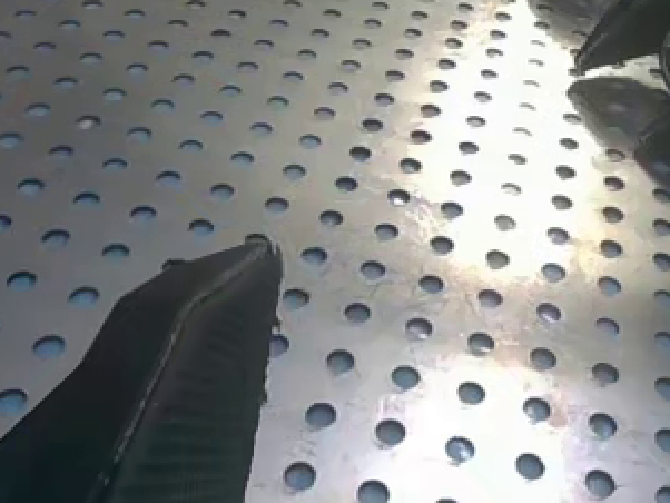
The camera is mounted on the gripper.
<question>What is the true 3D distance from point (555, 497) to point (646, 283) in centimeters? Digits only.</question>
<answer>7.1</answer>
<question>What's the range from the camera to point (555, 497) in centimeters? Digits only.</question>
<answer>17.3</answer>
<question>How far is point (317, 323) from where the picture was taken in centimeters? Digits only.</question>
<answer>20.1</answer>
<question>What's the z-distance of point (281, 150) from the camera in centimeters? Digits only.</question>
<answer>24.6</answer>
